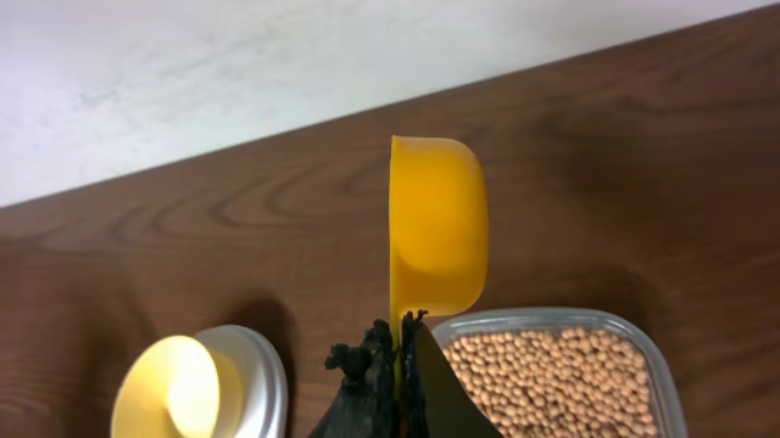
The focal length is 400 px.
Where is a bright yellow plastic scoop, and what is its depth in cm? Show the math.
Location: (436, 180)
Opposite edges: (438, 139), (438, 315)
Apparent span = 315 - 139 = 176 px
Real span ≈ 4.9 cm
Distance = focal length × real span / apparent span = 400 × 4.9 / 176 = 11.1 cm
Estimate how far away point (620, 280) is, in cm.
32.5
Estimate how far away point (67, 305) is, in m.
0.570
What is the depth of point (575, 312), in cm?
26.4
